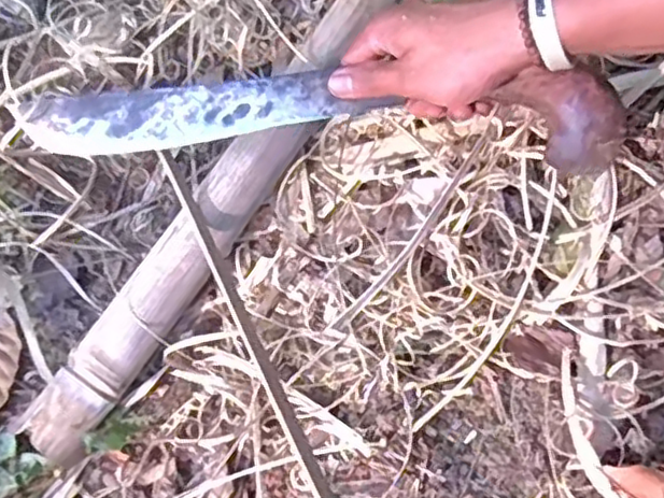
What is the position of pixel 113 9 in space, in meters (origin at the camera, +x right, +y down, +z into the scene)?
(-0.171, -0.188, 0.554)

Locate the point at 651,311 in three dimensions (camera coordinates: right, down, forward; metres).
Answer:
(0.218, 0.042, 0.480)

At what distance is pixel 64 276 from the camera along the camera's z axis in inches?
20.10

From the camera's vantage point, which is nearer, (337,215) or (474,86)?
(474,86)

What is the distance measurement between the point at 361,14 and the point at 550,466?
337 millimetres

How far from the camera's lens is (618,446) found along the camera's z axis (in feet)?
1.512

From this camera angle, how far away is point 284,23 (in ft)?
1.828

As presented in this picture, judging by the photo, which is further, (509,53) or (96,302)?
(96,302)

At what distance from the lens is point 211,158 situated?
534mm

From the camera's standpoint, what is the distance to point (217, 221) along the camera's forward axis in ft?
1.592

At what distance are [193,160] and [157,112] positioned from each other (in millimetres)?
68

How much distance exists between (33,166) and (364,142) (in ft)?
0.796

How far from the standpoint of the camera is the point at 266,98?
0.461m

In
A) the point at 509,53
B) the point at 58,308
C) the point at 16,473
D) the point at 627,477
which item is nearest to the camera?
the point at 509,53

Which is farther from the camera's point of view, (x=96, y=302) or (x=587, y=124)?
(x=96, y=302)

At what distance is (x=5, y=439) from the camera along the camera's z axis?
19.15 inches

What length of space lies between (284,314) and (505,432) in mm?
170

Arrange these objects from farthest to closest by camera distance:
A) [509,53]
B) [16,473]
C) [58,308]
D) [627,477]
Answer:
[58,308]
[16,473]
[627,477]
[509,53]

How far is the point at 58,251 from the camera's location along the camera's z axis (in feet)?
1.673

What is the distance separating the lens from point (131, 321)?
1.537 feet

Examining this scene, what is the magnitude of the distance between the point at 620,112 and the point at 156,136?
0.979 ft

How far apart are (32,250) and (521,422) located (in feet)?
1.178

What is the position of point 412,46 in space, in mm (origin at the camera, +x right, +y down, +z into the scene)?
(46, -116, 402)
